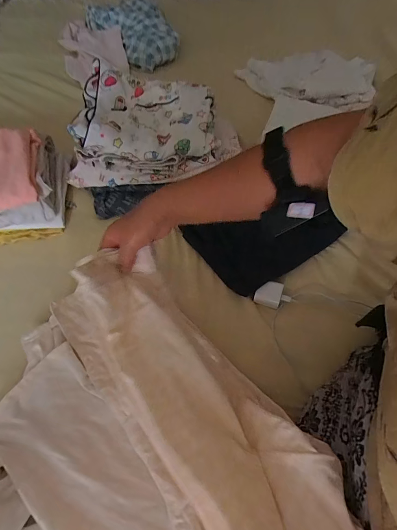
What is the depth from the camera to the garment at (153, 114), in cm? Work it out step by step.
Edge pixels: (68, 133), (236, 134)
True size parallel to the image plane ≈ 34.6 cm
Apparent size = √((236 − 68)² + (134 − 133)²) = 168 px
Focal length ≈ 310 px
Distance = focal length × true size ÷ apparent size = 310 × 34.6 ÷ 168 = 63.8 cm
